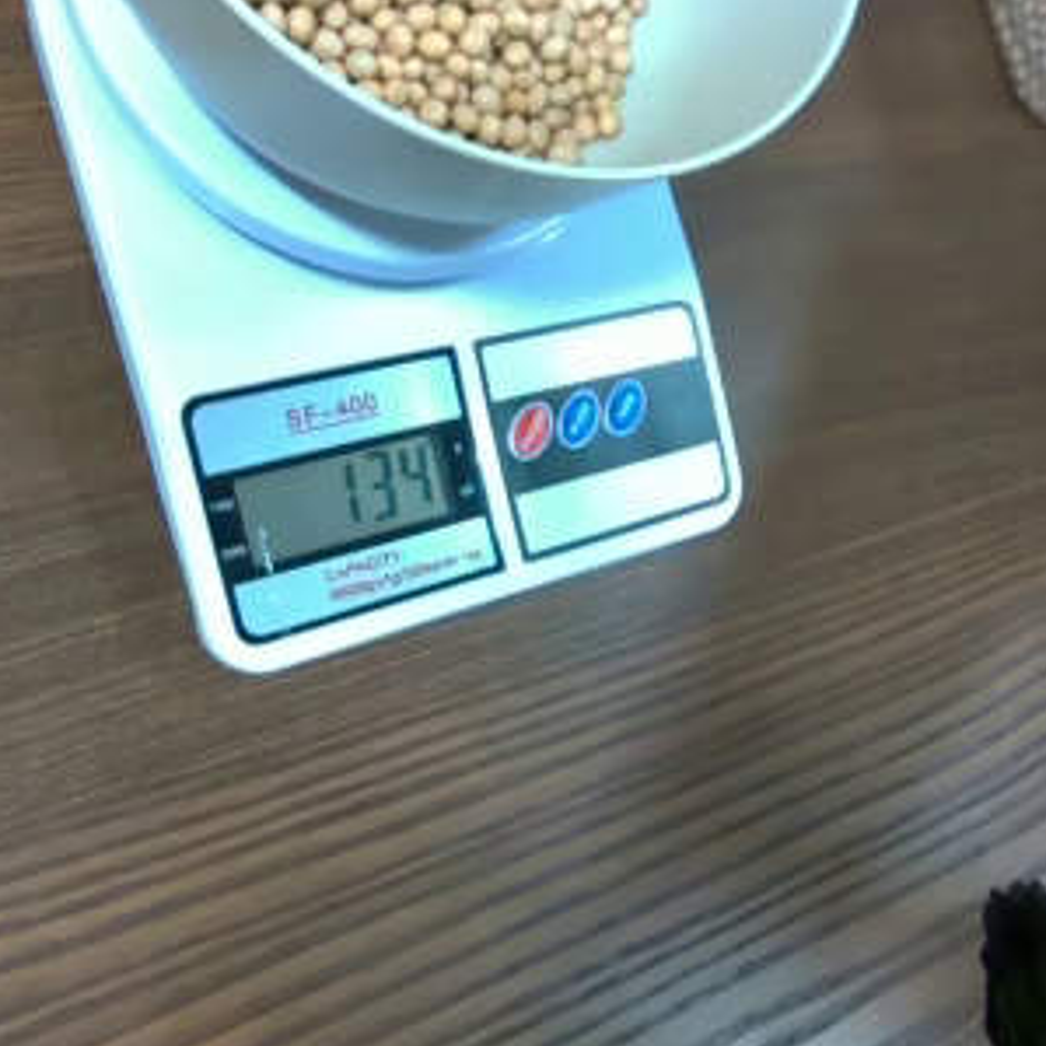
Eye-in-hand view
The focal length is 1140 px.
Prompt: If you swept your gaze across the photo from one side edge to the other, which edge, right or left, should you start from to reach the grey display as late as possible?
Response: right

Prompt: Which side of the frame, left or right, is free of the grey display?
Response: right

